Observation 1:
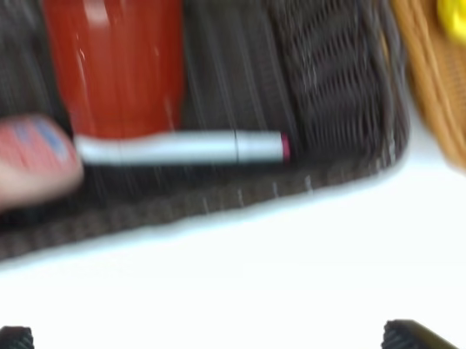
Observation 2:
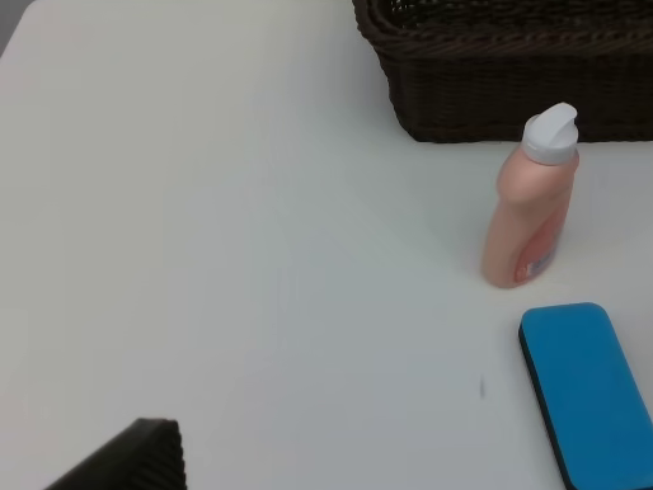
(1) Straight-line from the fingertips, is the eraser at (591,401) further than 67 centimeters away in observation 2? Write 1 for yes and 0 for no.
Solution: 0
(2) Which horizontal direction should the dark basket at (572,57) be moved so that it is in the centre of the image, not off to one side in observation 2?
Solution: left
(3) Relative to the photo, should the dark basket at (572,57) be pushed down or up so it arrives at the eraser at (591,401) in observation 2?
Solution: down
